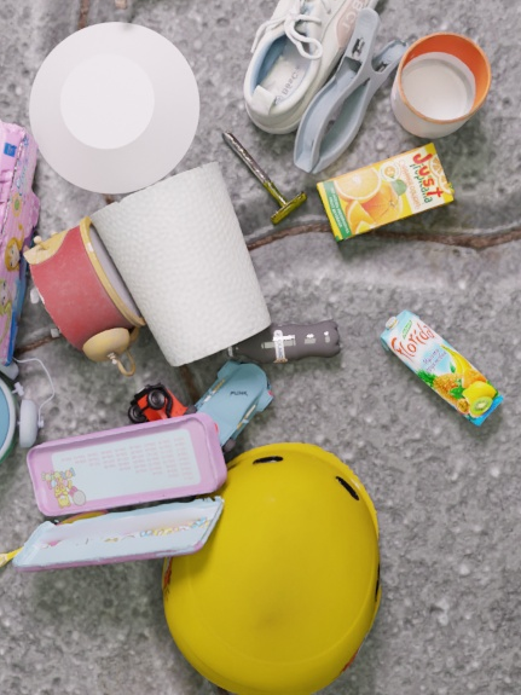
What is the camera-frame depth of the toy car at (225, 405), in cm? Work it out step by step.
Opposite edges: (251, 362), (226, 449)
Real span across the view ≈ 8.6 cm
Span in pixels = √((251 - 226)² + (449 - 362)²) = 91 px
Focal length ≈ 1110 px
Depth = focal length × real span / span in pixels = 1110 × 8.6 / 91 = 104.9 cm
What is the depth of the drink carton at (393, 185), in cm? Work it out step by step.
Opposite edges: (326, 214), (443, 171)
Real span across the view ≈ 12.1 cm
Span in pixels = √((443 - 326)² + (214 - 171)²) = 125 px
Depth = focal length × real span / span in pixels = 1110 × 12.1 / 125 = 107.4 cm
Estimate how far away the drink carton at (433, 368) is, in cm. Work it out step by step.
Opposite edges: (388, 320), (492, 412)
Real span across the view ≈ 13.3 cm
Span in pixels = √((492 - 388)² + (412 - 320)²) = 139 px
Depth = focal length × real span / span in pixels = 1110 × 13.3 / 139 = 106.2 cm
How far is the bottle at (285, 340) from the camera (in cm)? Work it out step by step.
Opposite edges: (231, 347), (340, 340)
Real span across the view ≈ 10.6 cm
Span in pixels = √((340 - 231)² + (347 - 340)²) = 109 px
Depth = focal length × real span / span in pixels = 1110 × 10.6 / 109 = 107.9 cm
